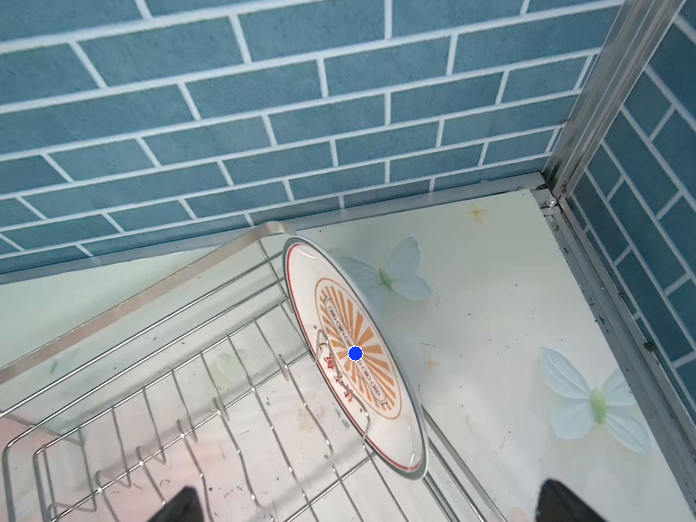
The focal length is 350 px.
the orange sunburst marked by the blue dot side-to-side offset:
Left 0.5cm
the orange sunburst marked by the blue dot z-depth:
26.7cm
